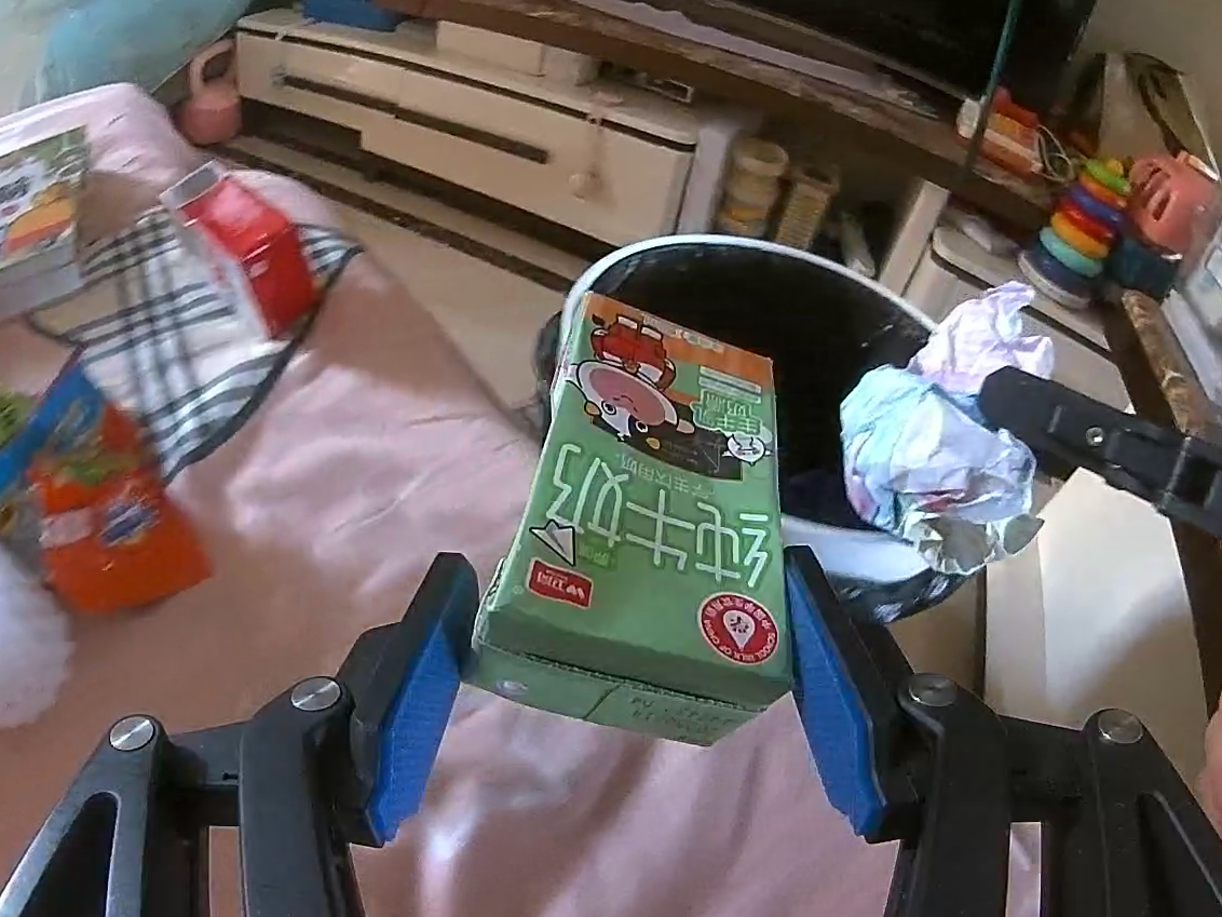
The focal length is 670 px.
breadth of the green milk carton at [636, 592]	4.5 centimetres
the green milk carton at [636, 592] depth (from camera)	9.9 centimetres
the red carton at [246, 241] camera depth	23.6 centimetres
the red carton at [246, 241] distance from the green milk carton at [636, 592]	22.7 centimetres
